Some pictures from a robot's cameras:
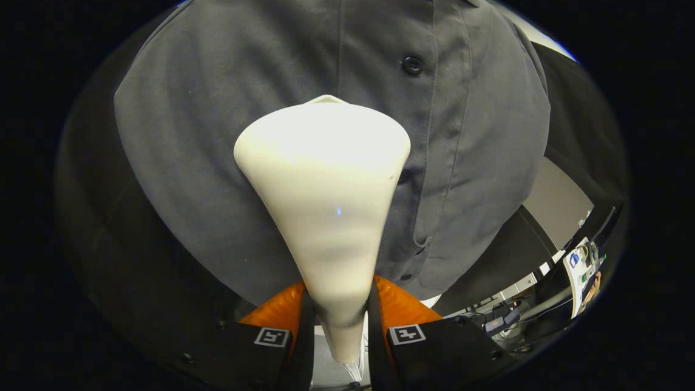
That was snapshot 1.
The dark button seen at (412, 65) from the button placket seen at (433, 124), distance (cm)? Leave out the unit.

5

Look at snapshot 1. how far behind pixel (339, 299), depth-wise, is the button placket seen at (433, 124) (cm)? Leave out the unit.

2

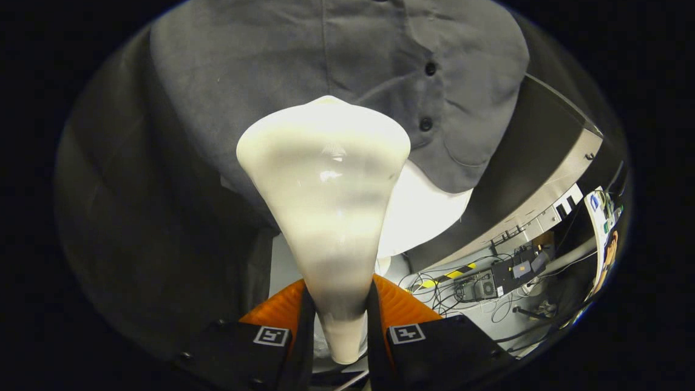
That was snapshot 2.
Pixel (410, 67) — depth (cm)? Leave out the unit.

14

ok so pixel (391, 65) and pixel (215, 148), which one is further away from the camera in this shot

pixel (215, 148)

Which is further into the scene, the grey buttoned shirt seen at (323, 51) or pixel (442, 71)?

pixel (442, 71)

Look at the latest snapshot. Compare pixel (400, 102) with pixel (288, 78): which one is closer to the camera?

pixel (288, 78)

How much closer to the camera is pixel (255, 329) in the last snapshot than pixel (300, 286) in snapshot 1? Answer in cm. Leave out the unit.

6

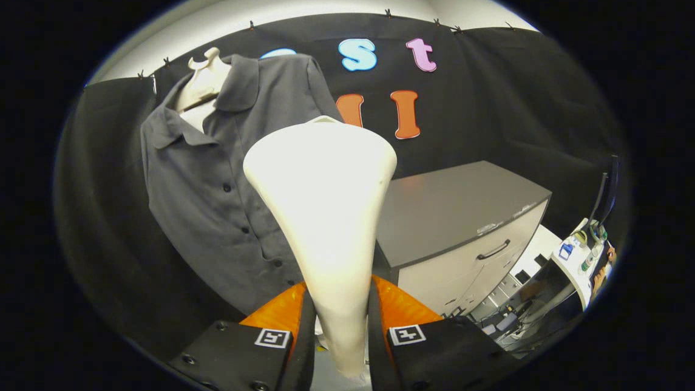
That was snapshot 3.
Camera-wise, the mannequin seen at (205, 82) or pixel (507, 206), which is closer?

mannequin seen at (205, 82)

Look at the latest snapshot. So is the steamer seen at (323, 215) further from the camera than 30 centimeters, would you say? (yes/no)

No

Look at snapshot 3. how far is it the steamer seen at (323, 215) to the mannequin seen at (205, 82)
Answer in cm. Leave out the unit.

41

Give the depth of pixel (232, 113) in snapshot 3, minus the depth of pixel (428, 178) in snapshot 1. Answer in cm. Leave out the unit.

12

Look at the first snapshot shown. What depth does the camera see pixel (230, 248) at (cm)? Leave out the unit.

15

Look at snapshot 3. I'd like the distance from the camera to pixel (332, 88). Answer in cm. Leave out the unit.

89

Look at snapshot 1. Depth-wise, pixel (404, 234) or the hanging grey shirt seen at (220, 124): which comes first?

hanging grey shirt seen at (220, 124)

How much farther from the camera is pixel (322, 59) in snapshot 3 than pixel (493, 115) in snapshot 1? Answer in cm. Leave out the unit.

67

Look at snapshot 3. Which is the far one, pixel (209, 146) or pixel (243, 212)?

pixel (243, 212)

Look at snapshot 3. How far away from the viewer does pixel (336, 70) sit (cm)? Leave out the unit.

84

